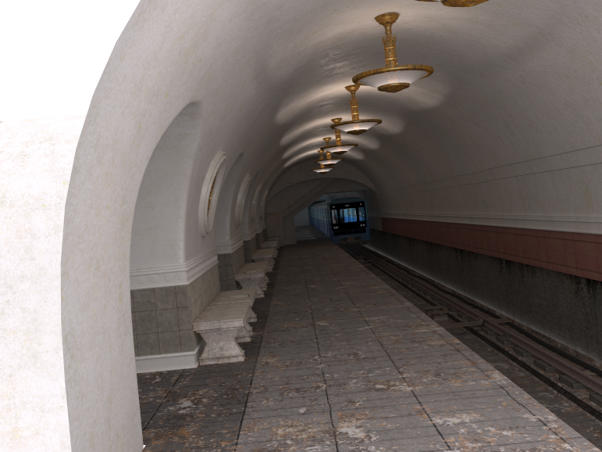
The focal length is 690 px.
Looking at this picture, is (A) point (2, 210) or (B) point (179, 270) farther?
(B) point (179, 270)

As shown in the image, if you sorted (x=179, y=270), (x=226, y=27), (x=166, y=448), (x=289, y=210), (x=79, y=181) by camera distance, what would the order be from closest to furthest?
(x=79, y=181) < (x=166, y=448) < (x=226, y=27) < (x=179, y=270) < (x=289, y=210)

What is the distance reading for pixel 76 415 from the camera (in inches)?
154

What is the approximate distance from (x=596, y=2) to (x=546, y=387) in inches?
219

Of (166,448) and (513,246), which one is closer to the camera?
(166,448)

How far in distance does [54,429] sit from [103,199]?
2102mm

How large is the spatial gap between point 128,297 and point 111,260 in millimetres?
578

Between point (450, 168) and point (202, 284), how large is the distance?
950 centimetres

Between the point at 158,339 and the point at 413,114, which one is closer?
the point at 158,339

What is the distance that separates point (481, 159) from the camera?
14357 mm

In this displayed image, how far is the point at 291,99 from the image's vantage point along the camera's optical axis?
40.6 feet

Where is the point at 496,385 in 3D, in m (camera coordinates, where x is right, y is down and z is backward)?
(1.74, 1.41, -6.24)

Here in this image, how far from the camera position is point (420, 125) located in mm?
16294

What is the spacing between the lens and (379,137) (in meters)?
20.8

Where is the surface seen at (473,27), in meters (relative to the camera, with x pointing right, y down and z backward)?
(2.19, -2.52, -8.78)

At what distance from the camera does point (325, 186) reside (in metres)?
35.1

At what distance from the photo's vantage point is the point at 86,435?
4.05 metres

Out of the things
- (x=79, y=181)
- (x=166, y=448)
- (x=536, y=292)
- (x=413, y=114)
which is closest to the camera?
(x=79, y=181)

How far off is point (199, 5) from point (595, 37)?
4709 millimetres

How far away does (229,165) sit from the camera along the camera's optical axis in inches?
450

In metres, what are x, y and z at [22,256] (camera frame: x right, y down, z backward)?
(-2.19, 0.24, -5.41)

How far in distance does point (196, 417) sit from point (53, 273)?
179 centimetres

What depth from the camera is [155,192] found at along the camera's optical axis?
313 inches
